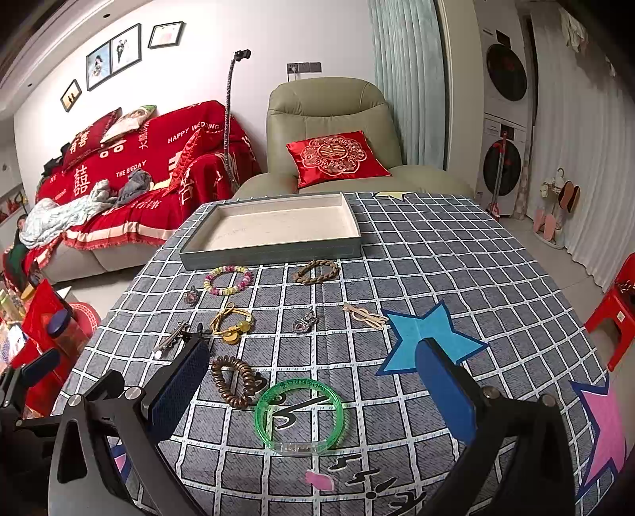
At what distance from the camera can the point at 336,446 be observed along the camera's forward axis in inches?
6.34

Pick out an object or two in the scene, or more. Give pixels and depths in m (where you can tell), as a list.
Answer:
- brown braided bracelet (316,271)
- yellow cord bracelet (232,324)
- brown coil hair tie (233,383)
- desk (457,253): 0.361 m
- pastel bead bracelet (228,279)
- small heart pendant (304,322): 0.272 m

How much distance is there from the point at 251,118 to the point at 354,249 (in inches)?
67.44

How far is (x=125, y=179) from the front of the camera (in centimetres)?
134.7

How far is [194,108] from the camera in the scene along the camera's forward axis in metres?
1.283

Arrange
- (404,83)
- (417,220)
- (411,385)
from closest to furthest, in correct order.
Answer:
(411,385), (417,220), (404,83)

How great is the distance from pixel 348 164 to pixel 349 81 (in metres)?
0.702

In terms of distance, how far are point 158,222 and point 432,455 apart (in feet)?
4.207

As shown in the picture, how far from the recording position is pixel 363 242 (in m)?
0.404

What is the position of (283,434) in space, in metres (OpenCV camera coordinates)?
(-0.023, 0.138, 0.173)

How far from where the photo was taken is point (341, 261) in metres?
0.366

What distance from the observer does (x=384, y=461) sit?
0.476 feet

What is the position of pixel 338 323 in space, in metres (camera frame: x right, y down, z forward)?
(0.031, 0.059, 0.270)

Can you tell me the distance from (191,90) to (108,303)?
166.5cm

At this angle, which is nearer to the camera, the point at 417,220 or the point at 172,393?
the point at 172,393

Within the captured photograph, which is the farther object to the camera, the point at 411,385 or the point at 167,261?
the point at 167,261

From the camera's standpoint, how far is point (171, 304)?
31.3cm

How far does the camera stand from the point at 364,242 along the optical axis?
40.6cm
